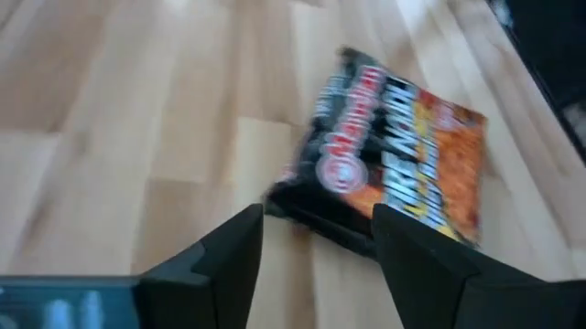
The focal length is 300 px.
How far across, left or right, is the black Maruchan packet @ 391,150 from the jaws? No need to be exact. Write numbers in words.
right two inches
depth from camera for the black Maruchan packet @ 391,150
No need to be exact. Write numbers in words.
seven inches
